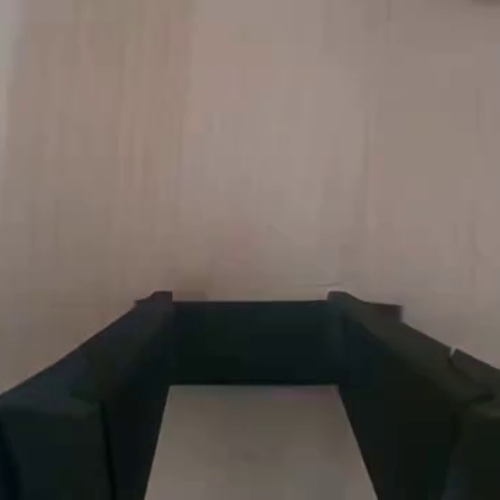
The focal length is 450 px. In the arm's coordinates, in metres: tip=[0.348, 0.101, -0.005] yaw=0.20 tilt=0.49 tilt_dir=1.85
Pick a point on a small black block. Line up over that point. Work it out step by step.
Small black block: at (250, 345)
Spot straight below the gripper: (247, 327)
Gap right in the picture ≈ 0.001 m
Gap up in the picture ≈ -0.004 m
Picture right, in the arm's axes = (cos(yaw), sin(yaw)) = (cos(0.20), sin(0.20)) = (0.980, 0.199)
Picture up, in the arm's axes = (-sin(yaw), cos(yaw)) = (-0.199, 0.980)
Move = gap right × picture right + gap up × picture up = 0.001 × (0.980, 0.199) + (-0.004) × (-0.199, 0.980) = (0.002, -0.004) m
New position = tip + move = (0.348, 0.101) + (0.002, -0.004) = (0.350, 0.097) m
Distance to move = √(0.002² + (-0.004)²) = 0.004 m
Already lined up (within 0.02 m)? 0.004 < 0.02, so yes
